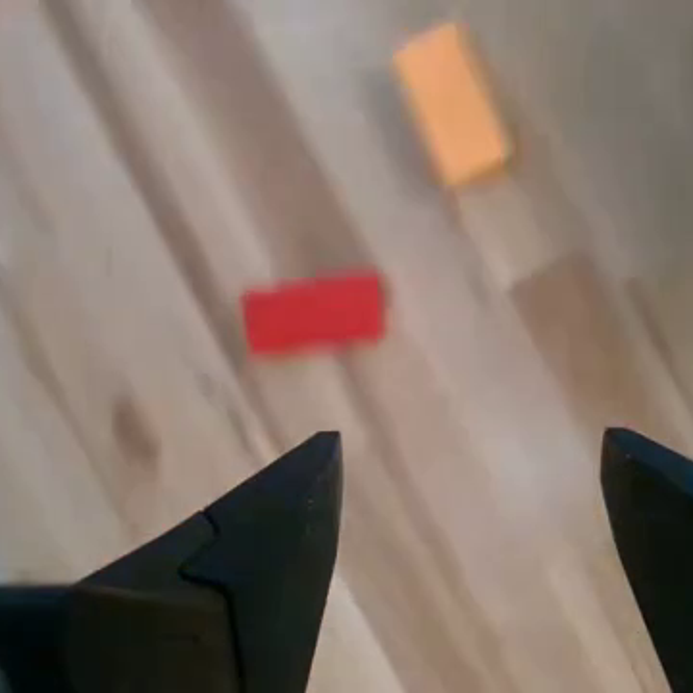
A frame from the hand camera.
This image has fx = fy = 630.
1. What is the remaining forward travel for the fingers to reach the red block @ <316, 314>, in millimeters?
approx. 179 mm
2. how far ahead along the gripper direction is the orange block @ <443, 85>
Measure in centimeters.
approx. 18.0 cm
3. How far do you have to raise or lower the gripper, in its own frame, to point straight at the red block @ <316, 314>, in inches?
down 1.2 in
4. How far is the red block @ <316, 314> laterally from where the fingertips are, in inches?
left 2.3 in
